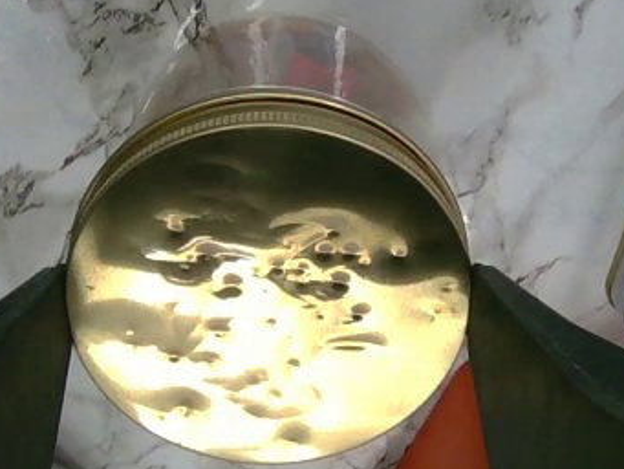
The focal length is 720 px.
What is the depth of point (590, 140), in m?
0.202
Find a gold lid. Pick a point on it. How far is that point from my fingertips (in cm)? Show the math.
Where the fingertips would meet: pixel (273, 284), depth ≈ 14.9 cm
Gold lid: pixel (268, 281), depth ≈ 13.7 cm
Ahead = object depth − fingertip depth = 13.7 − 14.9 = -1.2 cm
Right of the fingertips ≈ -0.1 cm
Down from the fingertips ≈ -0.2 cm
Distance = √(ahead² + right² + down²) = √((-1.2)² + (-0.1)² + (-0.2)²) = 1.2 cm
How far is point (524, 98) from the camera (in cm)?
19.5
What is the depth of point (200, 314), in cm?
14.0
